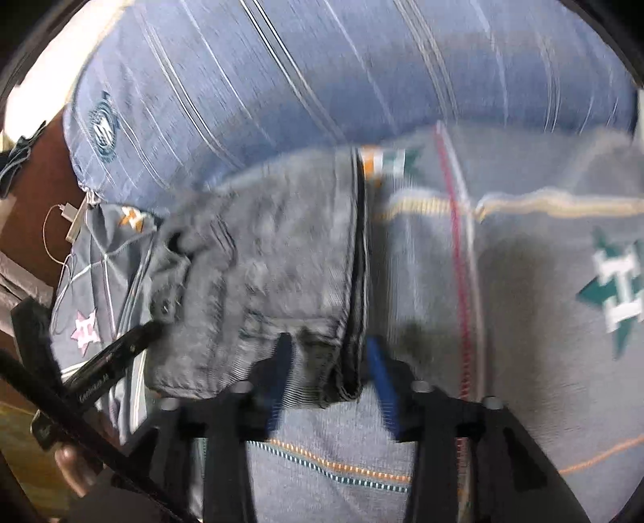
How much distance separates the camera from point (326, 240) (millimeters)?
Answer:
154 mm
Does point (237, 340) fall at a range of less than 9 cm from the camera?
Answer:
no
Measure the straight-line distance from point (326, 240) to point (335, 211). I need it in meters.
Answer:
0.023 m
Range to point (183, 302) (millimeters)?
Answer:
182 mm
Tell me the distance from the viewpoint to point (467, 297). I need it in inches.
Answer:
5.6 in
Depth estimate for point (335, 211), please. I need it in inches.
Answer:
6.3 in
